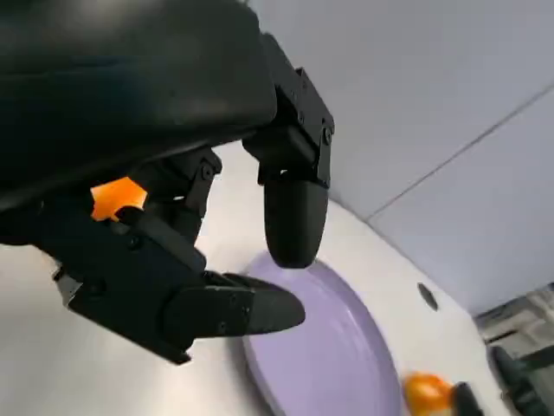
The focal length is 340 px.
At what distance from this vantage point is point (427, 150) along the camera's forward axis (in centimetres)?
57.8

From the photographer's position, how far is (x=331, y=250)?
47.2 centimetres

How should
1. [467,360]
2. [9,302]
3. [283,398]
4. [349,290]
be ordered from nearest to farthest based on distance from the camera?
[9,302], [283,398], [349,290], [467,360]

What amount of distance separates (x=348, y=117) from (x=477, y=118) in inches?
8.01

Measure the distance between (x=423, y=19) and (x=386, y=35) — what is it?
0.177ft

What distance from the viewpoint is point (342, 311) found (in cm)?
37.8

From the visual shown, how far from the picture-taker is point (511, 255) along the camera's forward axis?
665mm

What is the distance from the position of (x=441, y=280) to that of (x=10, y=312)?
72.7cm

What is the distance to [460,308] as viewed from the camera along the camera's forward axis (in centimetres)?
67.1

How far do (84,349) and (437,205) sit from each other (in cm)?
59.8

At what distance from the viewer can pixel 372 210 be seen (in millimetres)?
663

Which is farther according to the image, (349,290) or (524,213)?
(524,213)

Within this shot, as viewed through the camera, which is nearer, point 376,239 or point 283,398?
point 283,398

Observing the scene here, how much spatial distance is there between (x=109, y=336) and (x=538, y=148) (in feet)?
2.13

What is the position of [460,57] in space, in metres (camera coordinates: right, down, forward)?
(0.267, -0.228, 0.505)

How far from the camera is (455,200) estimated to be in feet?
2.03

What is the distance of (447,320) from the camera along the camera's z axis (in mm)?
573

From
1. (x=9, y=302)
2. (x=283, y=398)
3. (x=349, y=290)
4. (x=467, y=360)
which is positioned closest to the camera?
(x=9, y=302)

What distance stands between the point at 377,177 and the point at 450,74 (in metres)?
0.20

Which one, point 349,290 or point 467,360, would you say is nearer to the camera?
point 349,290

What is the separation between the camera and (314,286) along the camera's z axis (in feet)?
1.24

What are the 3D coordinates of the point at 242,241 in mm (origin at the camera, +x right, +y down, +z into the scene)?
(-40, 33, 352)

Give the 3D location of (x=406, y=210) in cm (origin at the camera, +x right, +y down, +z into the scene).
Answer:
(23.4, 0.2, 64.1)
